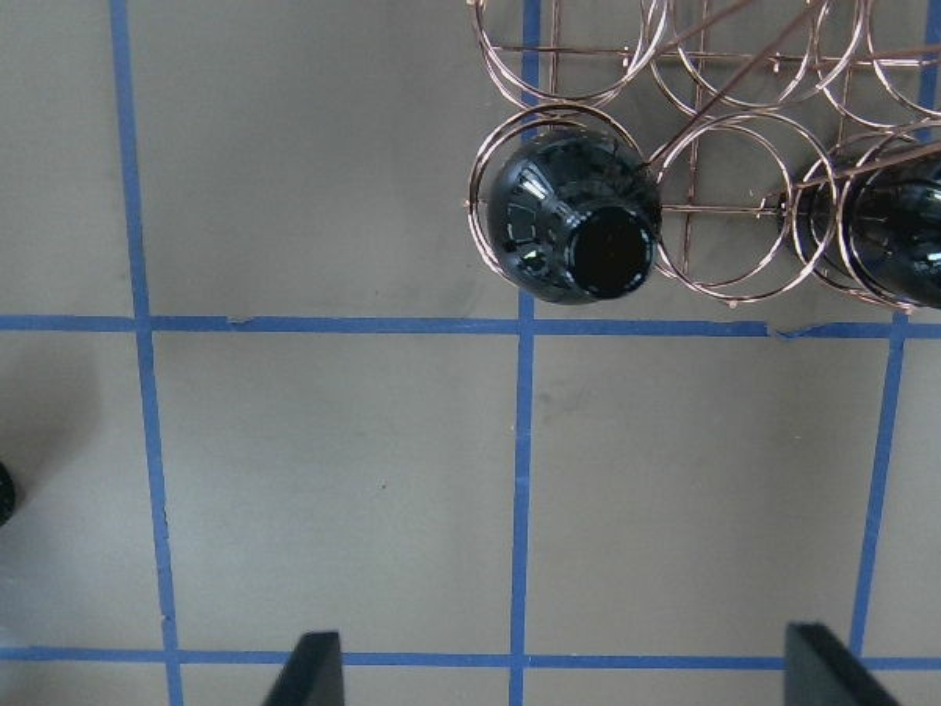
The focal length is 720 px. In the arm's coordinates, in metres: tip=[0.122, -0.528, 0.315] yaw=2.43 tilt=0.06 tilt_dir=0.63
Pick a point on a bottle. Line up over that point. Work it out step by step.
Bottle: at (919, 218)
Where the gripper would land: (531, 391)
Offset right in the picture ≈ 0.155 m
Offset up in the picture ≈ 0.098 m
Picture right, in the arm's axes = (cos(yaw), sin(yaw)) = (cos(2.43), sin(2.43)) = (-0.757, 0.653)
Picture up, in the arm's axes = (-sin(yaw), cos(yaw)) = (-0.653, -0.757)
Move = offset right * picture right + offset up * picture up = 0.155 * (-0.757, 0.653) + 0.098 * (-0.653, -0.757) = (-0.181, 0.027) m
Target = tip + move = (0.122, -0.528) + (-0.181, 0.027) = (-0.059, -0.501) m
Length of the move = sqrt((-0.181)^2 + 0.027^2) = 0.183 m
Lined up already (within 0.02 m)? 0.183 >= 0.02, so no
